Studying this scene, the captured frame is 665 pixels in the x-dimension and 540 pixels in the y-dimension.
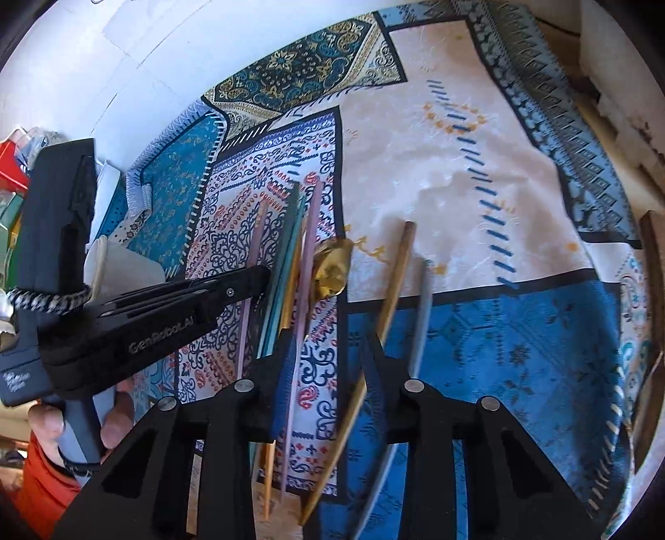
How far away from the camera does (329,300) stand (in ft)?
0.547

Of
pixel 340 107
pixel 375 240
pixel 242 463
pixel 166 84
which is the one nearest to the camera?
pixel 242 463

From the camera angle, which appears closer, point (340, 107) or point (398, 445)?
point (398, 445)

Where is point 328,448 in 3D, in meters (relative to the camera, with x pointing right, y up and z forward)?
(0.003, -0.112, 0.137)

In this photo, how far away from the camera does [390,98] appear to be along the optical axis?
7.63 inches

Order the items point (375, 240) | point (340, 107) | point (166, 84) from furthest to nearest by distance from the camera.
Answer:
point (166, 84) > point (340, 107) > point (375, 240)

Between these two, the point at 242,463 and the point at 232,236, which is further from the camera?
the point at 232,236

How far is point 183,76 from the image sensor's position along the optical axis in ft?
0.757

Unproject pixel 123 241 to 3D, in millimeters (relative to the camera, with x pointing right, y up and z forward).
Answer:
(-355, 59, 348)

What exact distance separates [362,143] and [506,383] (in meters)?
0.201

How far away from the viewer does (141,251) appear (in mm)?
318

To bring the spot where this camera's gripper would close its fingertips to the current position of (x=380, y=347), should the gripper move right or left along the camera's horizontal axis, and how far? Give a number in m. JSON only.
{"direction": "right", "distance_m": 0.023}

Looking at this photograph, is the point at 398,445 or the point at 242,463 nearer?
the point at 242,463

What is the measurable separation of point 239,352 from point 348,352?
0.087m

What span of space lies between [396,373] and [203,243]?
8.84 inches

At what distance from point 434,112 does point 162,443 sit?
256 mm

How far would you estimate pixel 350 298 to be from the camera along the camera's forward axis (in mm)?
161

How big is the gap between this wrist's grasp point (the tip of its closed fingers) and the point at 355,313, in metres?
0.035

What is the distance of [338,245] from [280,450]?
0.152 meters

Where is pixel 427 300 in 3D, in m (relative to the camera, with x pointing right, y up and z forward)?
(0.058, -0.015, 0.137)

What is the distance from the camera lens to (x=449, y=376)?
0.402 feet

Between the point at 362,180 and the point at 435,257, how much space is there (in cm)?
8.0

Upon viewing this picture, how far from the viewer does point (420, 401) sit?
7.0 cm

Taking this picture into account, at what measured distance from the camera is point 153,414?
5.7 centimetres

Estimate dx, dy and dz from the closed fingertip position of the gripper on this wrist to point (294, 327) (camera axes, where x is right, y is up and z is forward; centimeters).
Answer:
(-2.0, 0.3, 3.2)

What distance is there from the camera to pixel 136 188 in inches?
13.70

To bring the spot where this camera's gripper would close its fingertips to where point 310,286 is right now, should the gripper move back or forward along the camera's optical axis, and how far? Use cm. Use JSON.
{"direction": "forward", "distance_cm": 3.8}
